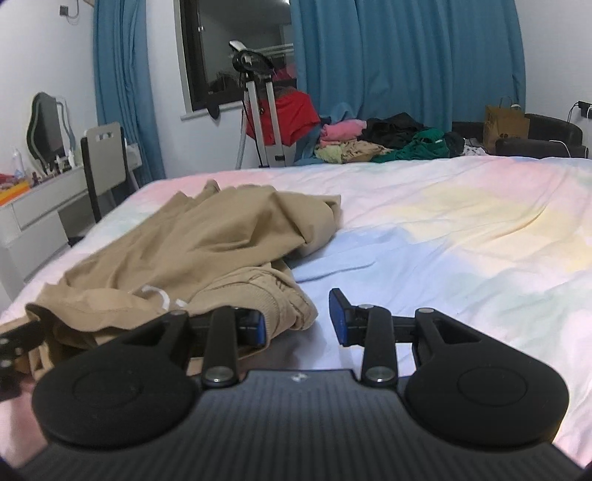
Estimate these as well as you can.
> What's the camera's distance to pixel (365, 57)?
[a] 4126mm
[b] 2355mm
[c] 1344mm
c
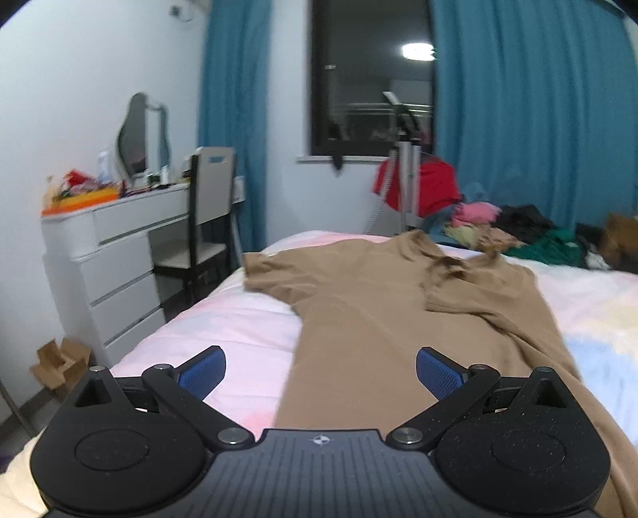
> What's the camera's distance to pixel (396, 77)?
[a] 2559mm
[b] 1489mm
b
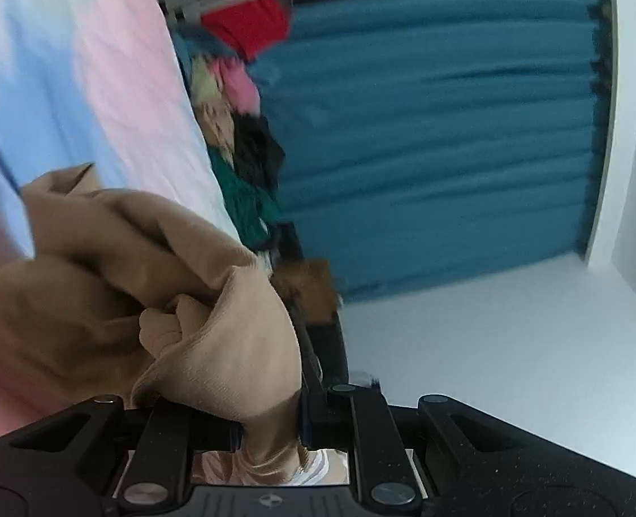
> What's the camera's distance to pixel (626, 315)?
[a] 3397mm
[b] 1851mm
b
